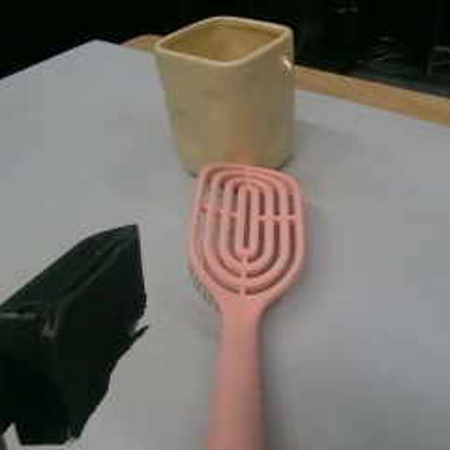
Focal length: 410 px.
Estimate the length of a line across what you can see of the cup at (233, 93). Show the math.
True size ≈ 9.6 cm
Endpoints: (165, 98), (292, 89)
Size in the image = √((292 − 165)² + (98 − 89)²) = 127 px
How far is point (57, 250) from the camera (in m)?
0.302
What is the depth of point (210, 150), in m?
0.313
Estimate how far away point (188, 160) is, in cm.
34.1
